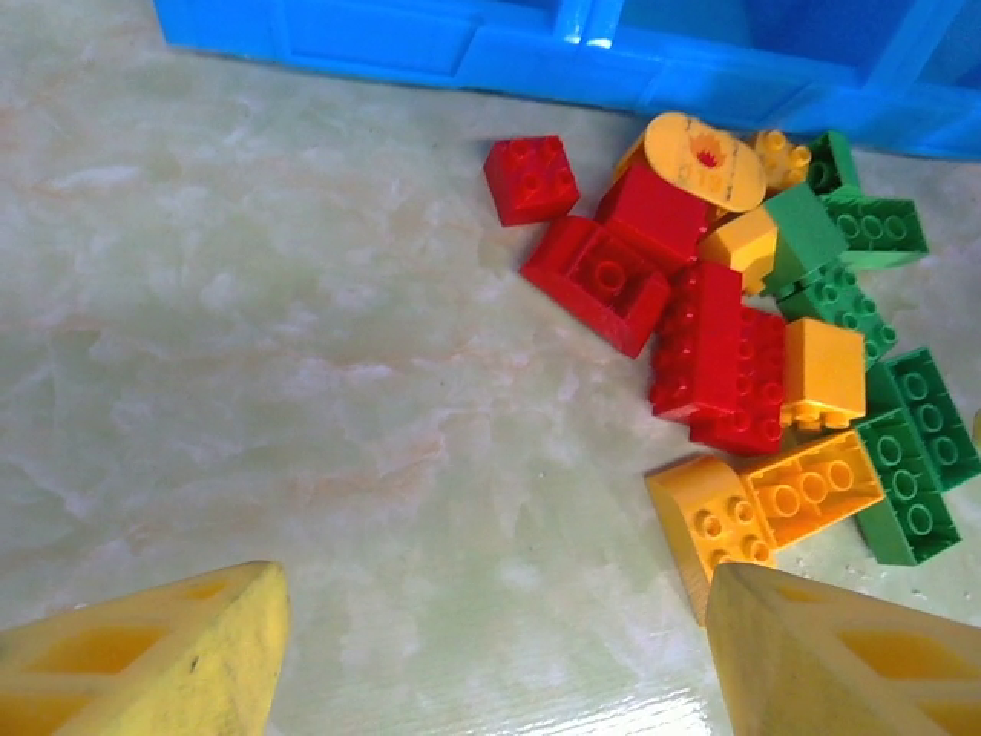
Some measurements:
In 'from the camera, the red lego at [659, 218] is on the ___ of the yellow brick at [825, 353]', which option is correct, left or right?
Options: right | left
left
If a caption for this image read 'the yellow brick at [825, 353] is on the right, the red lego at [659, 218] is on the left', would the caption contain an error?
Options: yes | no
no
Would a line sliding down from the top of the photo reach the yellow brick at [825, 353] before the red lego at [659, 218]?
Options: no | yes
no
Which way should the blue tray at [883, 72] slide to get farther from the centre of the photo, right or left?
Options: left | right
right
